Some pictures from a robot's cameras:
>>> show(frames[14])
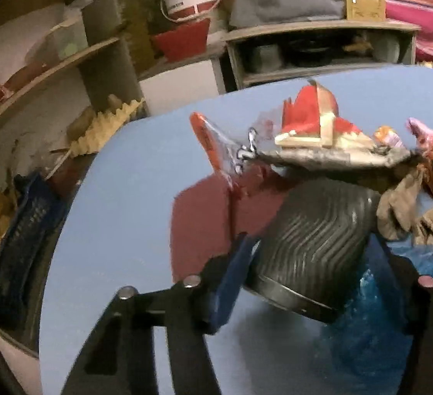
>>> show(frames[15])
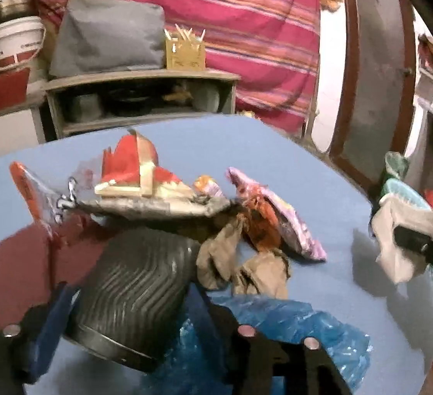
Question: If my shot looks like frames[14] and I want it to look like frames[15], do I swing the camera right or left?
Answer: right

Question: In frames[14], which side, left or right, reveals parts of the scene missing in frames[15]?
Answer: left

